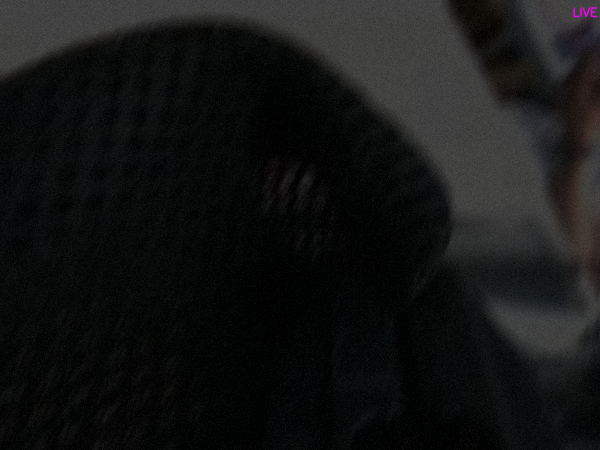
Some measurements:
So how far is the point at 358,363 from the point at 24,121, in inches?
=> 2.1 inches
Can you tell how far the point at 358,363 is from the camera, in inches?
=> 2.5 inches
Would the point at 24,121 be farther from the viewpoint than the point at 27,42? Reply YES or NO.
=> NO
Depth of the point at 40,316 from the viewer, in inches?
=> 3.0 inches
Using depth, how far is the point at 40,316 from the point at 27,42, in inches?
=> 6.5 inches
